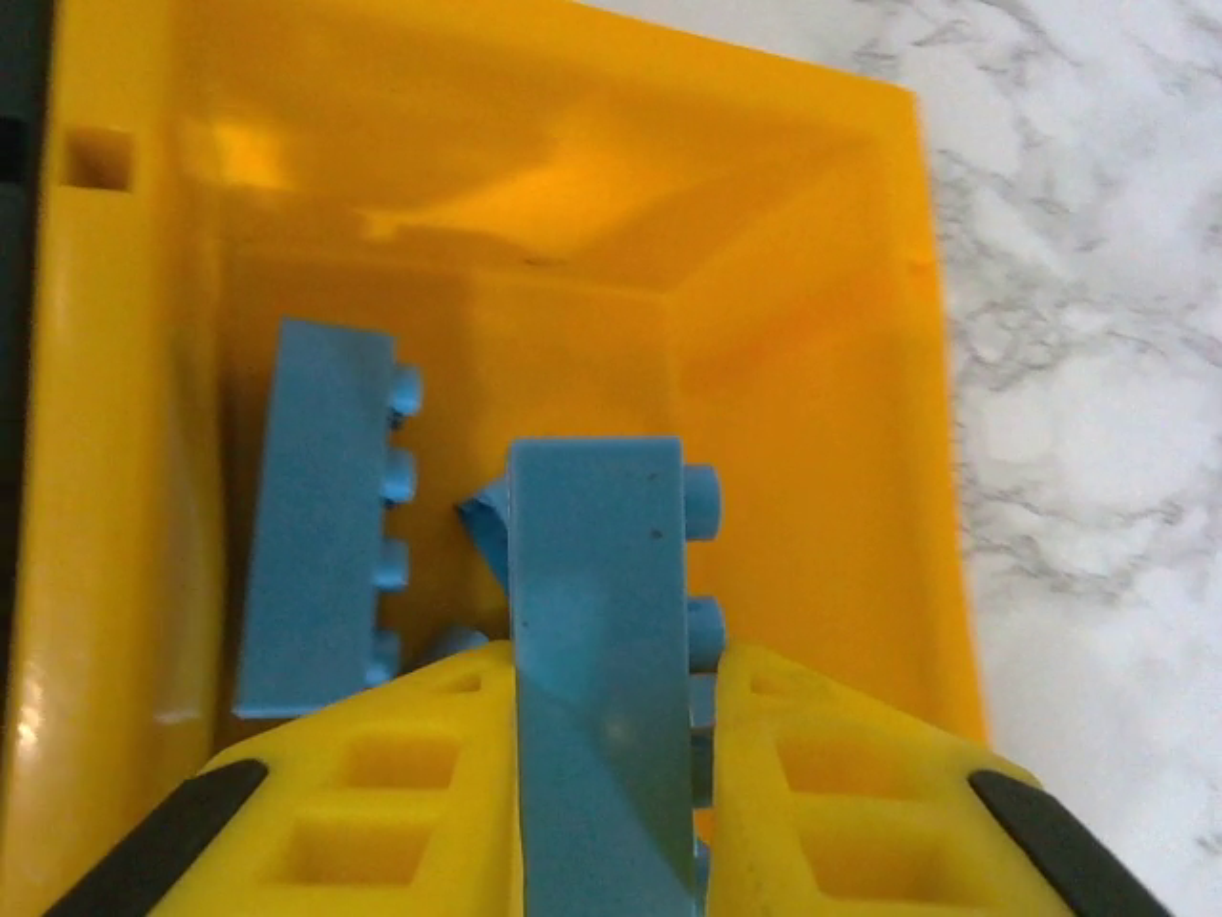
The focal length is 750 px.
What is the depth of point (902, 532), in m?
0.117
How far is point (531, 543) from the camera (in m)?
0.081
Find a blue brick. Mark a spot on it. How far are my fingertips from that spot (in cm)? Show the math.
Where the fingertips would meet: at (616, 688), depth ≈ 9.5 cm
Blue brick: at (594, 633), depth ≈ 8.1 cm
Forward = object depth − fingertip depth = 8.1 − 9.5 = -1.4 cm
Right of the fingertips ≈ -0.2 cm
Down from the fingertips ≈ -1.0 cm
Distance = √(forward² + right² + down²) = √((-1.4)² + (-0.2)² + (-1.0)²) = 1.7 cm
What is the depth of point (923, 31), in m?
0.243
